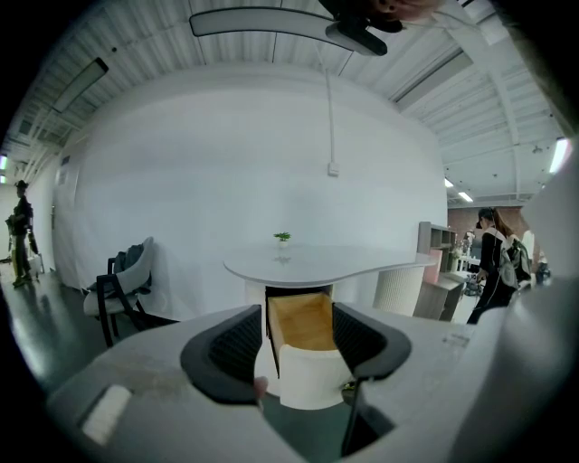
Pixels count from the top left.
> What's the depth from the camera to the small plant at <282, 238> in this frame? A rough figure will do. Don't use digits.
seven hundred seventy-four millimetres
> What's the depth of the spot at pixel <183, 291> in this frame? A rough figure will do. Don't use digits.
seven hundred ninety millimetres
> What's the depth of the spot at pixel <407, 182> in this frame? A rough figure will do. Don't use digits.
one thousand one hundred thirty-six millimetres
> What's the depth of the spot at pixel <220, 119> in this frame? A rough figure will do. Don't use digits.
seven hundred eighty-one millimetres
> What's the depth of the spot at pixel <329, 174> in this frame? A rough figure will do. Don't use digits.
nine hundred sixty-one millimetres
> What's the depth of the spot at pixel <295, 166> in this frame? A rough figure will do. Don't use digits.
nine hundred ten millimetres
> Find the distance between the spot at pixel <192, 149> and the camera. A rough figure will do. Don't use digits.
seven hundred fifty-nine millimetres
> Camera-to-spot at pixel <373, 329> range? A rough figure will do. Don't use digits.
sixty-one millimetres
